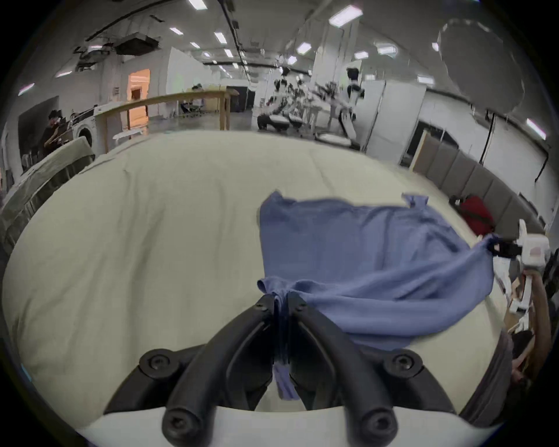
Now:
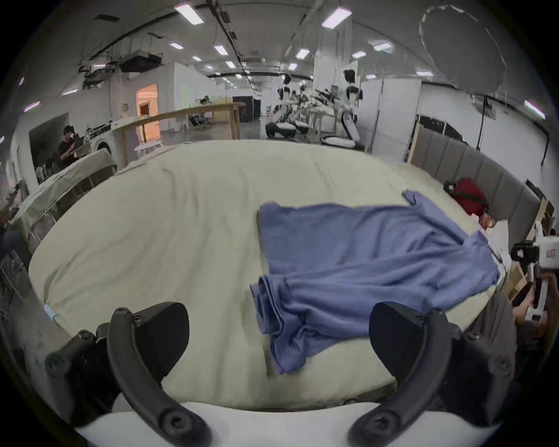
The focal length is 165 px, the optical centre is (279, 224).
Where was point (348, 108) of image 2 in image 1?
[348, 105]
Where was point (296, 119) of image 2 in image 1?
[290, 113]
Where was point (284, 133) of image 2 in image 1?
[277, 126]
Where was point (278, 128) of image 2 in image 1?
[271, 120]
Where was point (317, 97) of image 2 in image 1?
[315, 92]
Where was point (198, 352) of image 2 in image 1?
out of view
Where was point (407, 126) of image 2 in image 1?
[407, 130]
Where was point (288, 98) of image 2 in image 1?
[284, 91]
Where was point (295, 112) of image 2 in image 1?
[290, 105]
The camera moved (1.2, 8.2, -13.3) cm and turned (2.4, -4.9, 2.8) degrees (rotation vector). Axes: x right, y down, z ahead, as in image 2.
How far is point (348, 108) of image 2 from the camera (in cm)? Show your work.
Same point in image 1: (348, 105)
Lens distortion: too large to triangulate
Depth by eye ≈ 186.7 cm
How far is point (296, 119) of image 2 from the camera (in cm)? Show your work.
Same point in image 1: (290, 113)
Lens distortion: too large to triangulate
Depth by eye ≈ 434.2 cm
